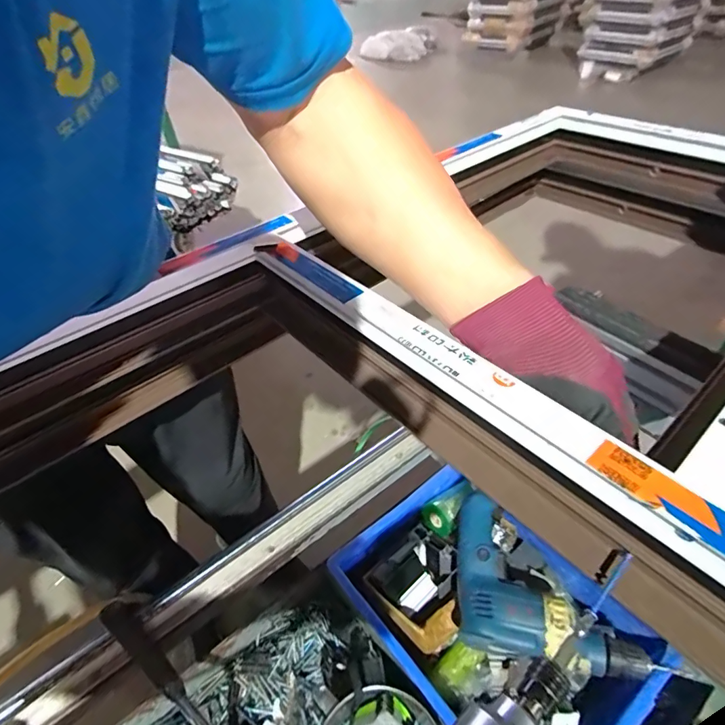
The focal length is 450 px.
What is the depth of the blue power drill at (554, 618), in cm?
53.6
